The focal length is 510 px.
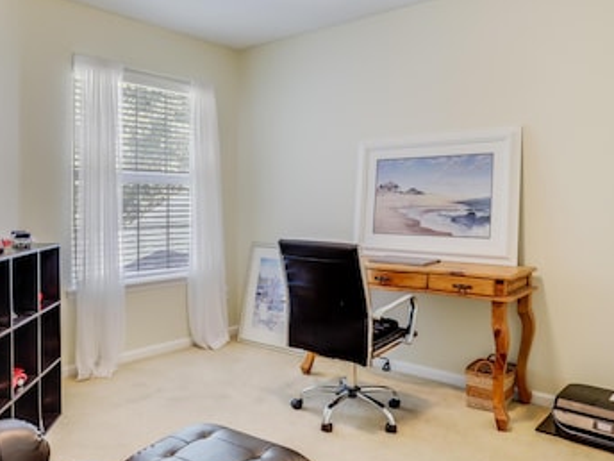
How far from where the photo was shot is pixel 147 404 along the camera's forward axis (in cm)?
293

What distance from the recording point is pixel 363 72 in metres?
3.85

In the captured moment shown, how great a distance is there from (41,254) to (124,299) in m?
1.00

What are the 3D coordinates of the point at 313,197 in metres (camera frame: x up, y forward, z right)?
(0.27, 4.15, 0.03)

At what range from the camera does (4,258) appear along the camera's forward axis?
6.69 ft

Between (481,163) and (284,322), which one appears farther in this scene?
(284,322)

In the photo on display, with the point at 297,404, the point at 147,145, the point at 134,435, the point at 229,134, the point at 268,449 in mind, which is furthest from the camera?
the point at 229,134

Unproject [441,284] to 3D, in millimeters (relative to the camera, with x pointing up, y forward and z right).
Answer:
(-297, 3009, 727)

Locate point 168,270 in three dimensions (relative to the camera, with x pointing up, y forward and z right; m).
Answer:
(-0.32, 3.94, -1.11)

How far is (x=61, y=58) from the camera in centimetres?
315

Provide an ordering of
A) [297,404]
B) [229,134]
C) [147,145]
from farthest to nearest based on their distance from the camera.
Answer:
[229,134] → [147,145] → [297,404]

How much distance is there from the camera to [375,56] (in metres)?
3.78

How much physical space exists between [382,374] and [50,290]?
7.54ft

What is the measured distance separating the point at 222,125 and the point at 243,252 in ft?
3.75

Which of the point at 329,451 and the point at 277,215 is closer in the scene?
the point at 329,451

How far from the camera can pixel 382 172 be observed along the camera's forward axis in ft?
12.3

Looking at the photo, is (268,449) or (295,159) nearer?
(268,449)

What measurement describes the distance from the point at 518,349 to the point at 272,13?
8.99ft

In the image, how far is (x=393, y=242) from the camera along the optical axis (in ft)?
12.1

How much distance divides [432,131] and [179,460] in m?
2.73

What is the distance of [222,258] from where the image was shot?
420cm

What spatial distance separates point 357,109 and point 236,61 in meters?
1.31

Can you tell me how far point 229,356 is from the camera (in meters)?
3.95
